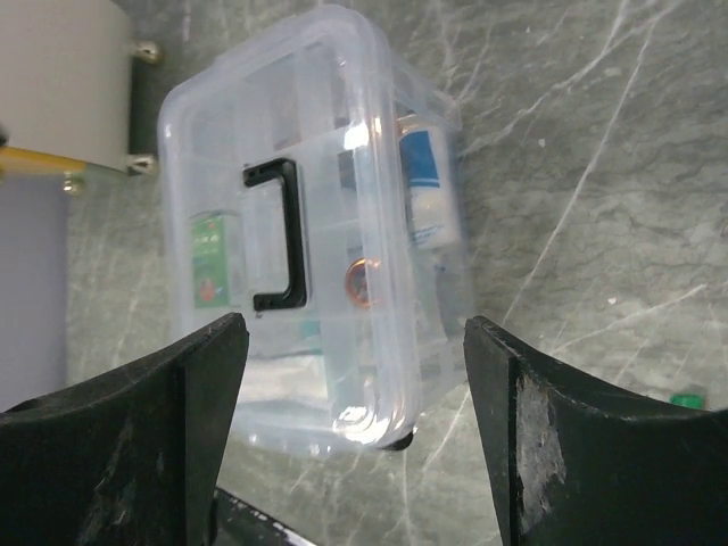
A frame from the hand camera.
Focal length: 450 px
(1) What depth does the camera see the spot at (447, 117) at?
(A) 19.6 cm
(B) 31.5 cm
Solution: B
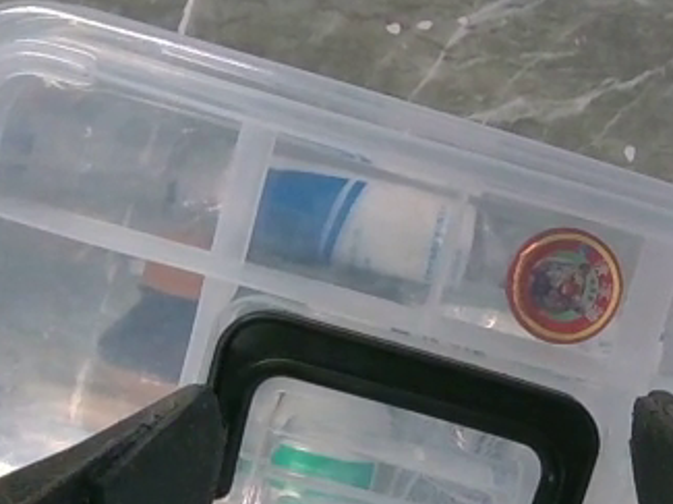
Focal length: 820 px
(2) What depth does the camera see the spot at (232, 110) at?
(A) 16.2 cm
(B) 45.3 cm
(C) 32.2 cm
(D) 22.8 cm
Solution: A
